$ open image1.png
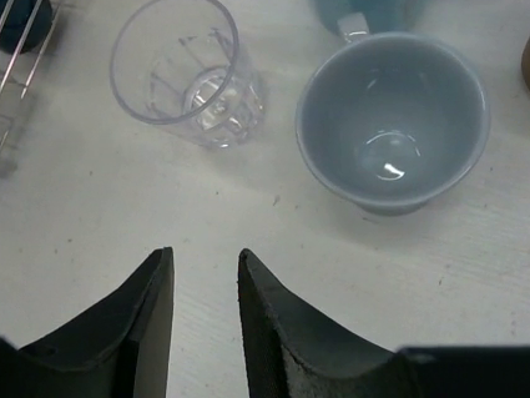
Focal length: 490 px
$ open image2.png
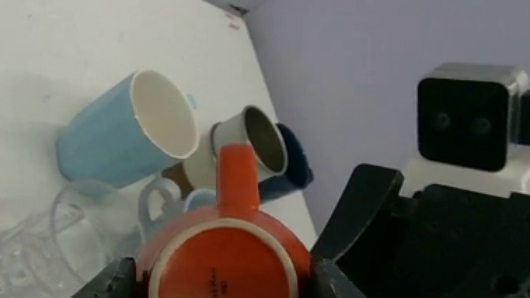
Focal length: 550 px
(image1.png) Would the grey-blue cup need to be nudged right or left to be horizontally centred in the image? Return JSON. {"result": "left"}
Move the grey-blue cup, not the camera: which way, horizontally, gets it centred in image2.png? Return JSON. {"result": "right"}
